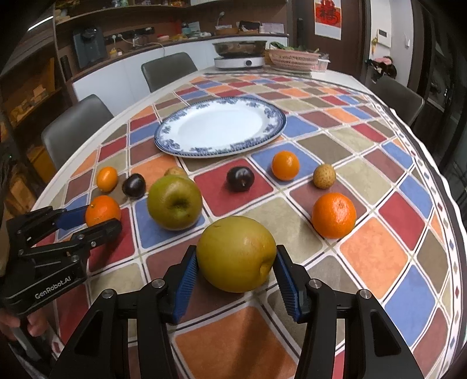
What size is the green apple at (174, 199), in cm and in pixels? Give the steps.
Actual size ≈ 4.5 cm
Endpoints: (174, 175), (174, 230)
Apparent size = 230 − 175 = 55 px
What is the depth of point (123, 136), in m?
0.31
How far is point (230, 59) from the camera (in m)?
0.60
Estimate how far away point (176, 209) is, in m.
0.14
